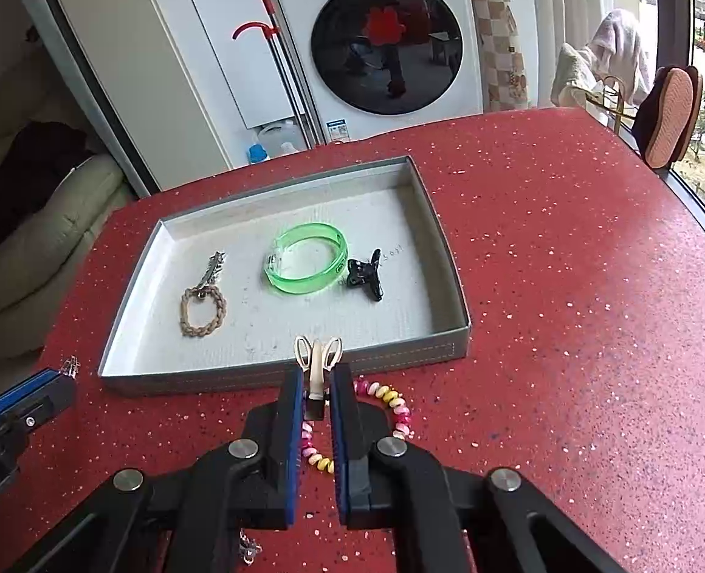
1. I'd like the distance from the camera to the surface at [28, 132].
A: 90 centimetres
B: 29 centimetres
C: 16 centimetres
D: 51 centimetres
A
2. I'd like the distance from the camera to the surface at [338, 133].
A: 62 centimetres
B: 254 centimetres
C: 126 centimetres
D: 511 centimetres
C
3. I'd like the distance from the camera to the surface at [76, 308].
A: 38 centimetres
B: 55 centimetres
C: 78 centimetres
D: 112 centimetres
A
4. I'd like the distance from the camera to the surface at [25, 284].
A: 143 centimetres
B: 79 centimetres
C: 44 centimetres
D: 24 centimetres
B
